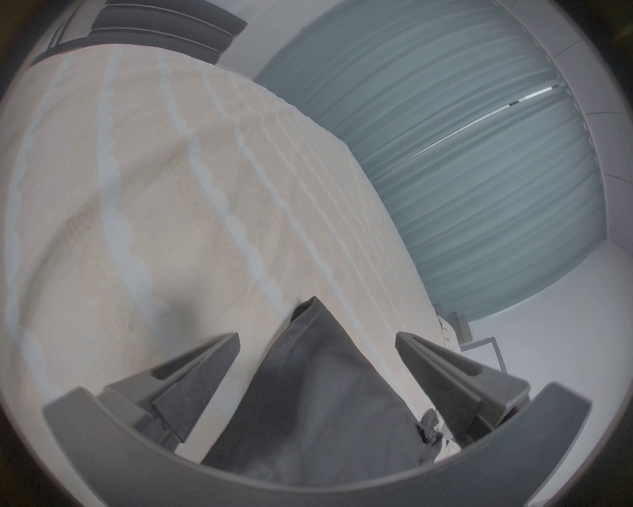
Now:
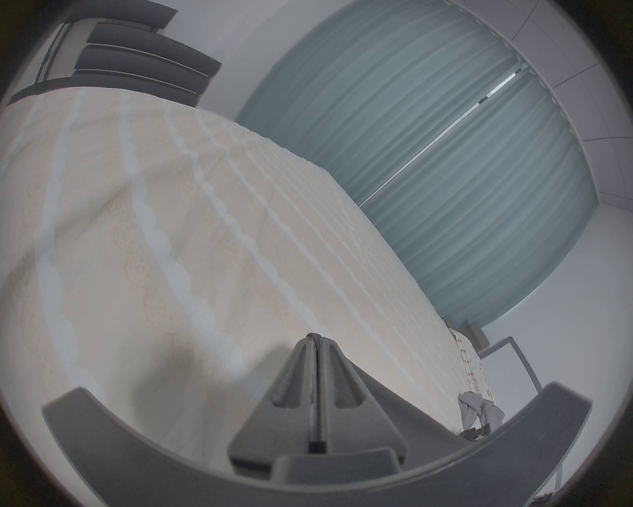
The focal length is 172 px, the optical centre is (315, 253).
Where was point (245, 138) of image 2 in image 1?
[274, 105]
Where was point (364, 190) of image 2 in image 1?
[379, 167]
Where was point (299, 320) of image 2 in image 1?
[321, 274]
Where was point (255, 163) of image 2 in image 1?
[285, 131]
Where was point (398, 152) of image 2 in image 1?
[420, 135]
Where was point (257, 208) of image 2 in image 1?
[290, 176]
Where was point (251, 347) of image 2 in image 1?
[288, 288]
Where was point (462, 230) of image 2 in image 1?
[468, 225]
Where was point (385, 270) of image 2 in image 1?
[389, 248]
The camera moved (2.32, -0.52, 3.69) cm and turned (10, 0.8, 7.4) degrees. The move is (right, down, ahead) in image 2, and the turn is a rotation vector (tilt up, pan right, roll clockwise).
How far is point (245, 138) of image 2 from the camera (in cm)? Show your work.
Match in image 1: (274, 105)
Lens distortion: too large to triangulate
Depth by eye ≈ 35.0 cm
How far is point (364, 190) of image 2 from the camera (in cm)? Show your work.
Match in image 1: (379, 167)
Lens distortion: too large to triangulate
Depth by eye ≈ 125.2 cm
